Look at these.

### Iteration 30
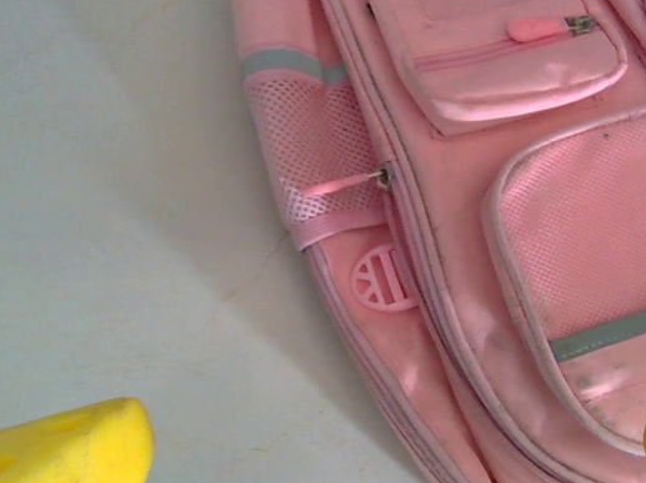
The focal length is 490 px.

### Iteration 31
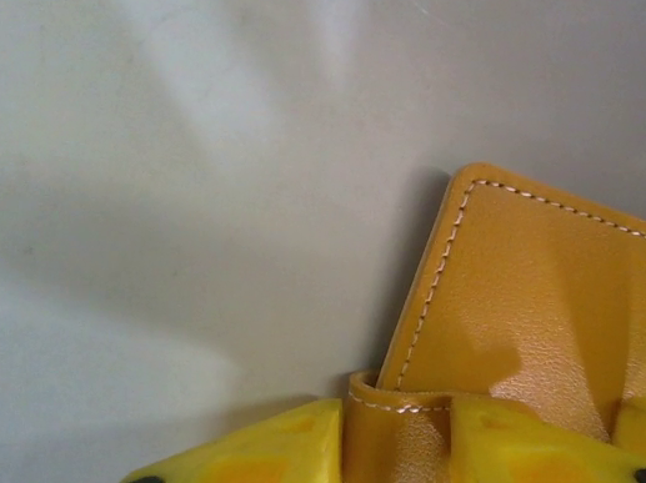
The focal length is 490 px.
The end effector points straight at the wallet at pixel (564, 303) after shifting 3.1cm to the right and 2.1cm up.
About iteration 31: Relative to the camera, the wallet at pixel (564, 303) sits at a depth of 9.3cm.
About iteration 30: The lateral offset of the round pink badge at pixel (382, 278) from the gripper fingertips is 0.5cm to the left.
